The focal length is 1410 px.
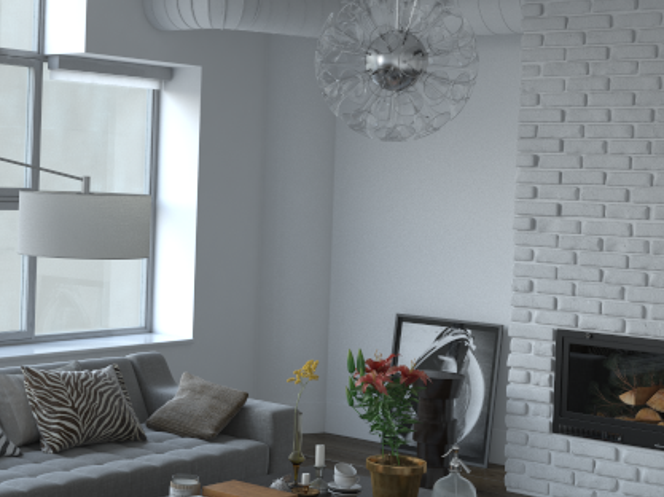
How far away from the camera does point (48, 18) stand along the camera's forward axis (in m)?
7.45

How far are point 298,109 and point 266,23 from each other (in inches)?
38.6

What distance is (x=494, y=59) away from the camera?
26.1 ft

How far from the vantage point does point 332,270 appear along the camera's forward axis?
28.3 ft

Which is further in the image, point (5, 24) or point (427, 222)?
point (5, 24)

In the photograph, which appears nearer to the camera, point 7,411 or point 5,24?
point 7,411

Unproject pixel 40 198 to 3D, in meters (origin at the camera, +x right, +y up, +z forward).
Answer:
(-0.91, 0.16, 4.35)

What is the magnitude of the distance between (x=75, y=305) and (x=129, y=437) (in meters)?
24.1

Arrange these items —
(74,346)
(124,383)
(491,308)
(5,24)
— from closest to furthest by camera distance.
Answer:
1. (124,383)
2. (74,346)
3. (491,308)
4. (5,24)

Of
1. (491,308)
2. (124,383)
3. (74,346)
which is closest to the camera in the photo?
(124,383)

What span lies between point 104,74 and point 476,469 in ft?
9.72

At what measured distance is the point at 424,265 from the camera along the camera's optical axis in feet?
27.1

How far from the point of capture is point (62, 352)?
7.28m

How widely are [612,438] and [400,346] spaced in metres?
1.64

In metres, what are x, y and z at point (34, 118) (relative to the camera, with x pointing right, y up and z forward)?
(-1.60, 0.70, 7.45)

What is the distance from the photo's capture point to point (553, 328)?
281 inches

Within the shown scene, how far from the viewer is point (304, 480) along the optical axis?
5.04 metres

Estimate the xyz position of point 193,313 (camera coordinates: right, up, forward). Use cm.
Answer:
(-80, -37, 812)

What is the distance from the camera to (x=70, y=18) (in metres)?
7.35

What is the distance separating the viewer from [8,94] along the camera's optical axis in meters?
27.6

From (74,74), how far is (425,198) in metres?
2.14

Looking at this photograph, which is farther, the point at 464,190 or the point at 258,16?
the point at 464,190

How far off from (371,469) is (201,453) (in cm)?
111
